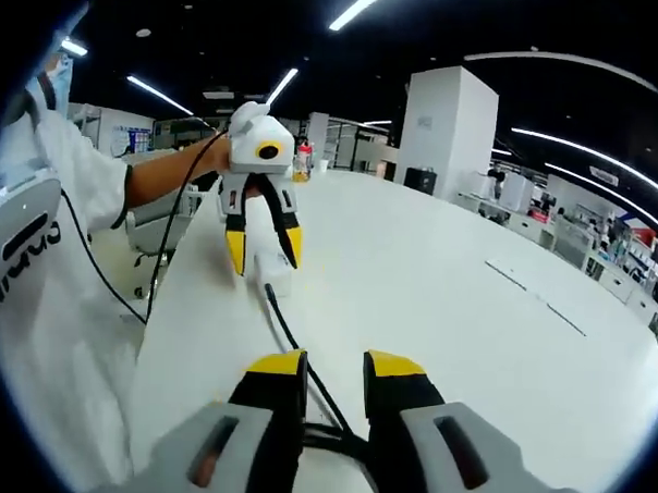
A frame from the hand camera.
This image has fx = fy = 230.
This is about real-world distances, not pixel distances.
how far away is point [276, 145] from point [199, 285] Between point [199, 285] and point [276, 145], the distance is 7.2 in.
Say how much deeper point [321, 130] sits than the charger located at [272, 282]. The difference in camera distance, point [321, 130] minus the charger located at [272, 282], is 228.5 in.
checking depth order, point [199, 285] or point [447, 357] nearer the camera? Between point [447, 357] and point [199, 285], the nearer to the camera turns out to be point [447, 357].
Compute the norm of the vector from point [439, 333] to the charger located at [272, 282]. distance from point [439, 333] to the charger located at [272, 282] is roughly 7.4 in
Which is further into the scene, point [276, 145] or point [214, 385]? Of point [276, 145] and point [214, 385], the more remote from the camera is point [276, 145].
Is point [446, 399] farther from the camera than point [439, 333]? True or false? False
From point [447, 357], how far is point [214, 385]? The real-world distance between point [447, 357] and point [214, 385] is approximately 8.1 in.
distance point [321, 130] and point [446, 399] Measured point to point, point [321, 130] and point [446, 399] are 270.2 in apart.
